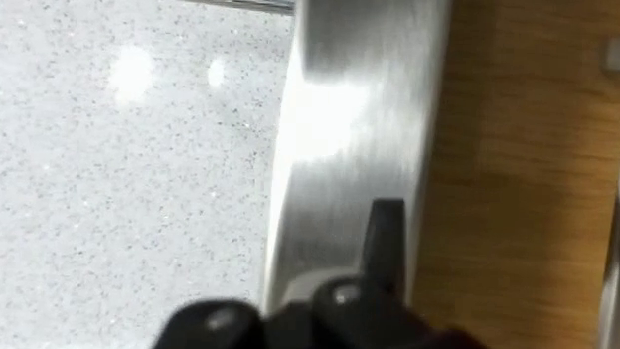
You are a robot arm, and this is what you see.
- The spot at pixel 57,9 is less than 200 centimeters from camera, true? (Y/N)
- Y
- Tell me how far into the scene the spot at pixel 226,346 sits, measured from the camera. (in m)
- The spot at pixel 226,346 sits about 0.107 meters away.
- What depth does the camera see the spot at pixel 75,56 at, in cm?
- Close to 94.7 centimeters.
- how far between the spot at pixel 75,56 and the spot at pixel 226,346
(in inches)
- Estimated: 35.3 inches.
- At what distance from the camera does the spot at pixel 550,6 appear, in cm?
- It's 19.3 centimeters away.
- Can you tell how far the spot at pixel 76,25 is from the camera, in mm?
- It's about 940 millimeters away.
